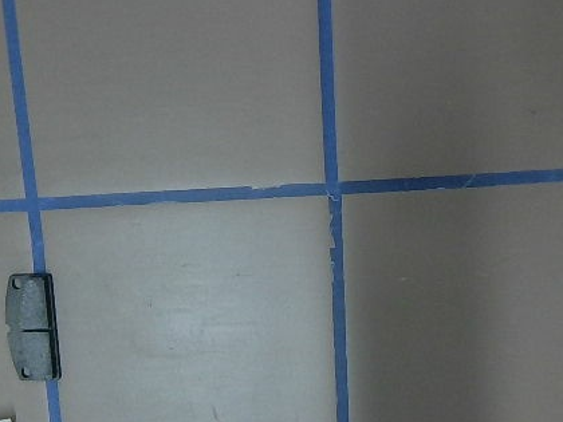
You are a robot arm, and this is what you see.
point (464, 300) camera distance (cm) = 48.6
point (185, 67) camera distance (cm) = 48.2
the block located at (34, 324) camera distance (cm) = 49.6
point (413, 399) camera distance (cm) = 49.5
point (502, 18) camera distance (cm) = 46.8
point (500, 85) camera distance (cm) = 47.1
